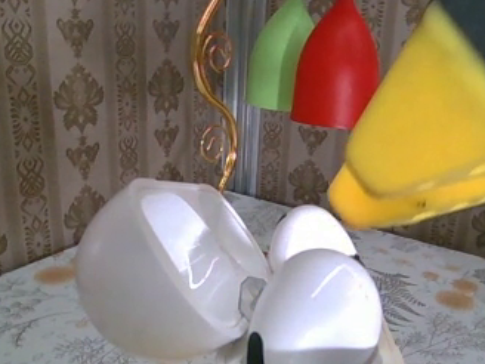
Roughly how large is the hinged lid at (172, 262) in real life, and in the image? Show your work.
Actual size ≈ 2.0 cm
Edges: (172, 182), (172, 358)
Apparent size = 358 - 182 = 176 px
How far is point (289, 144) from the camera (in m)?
0.873
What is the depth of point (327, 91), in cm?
52.0
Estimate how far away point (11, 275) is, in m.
0.575
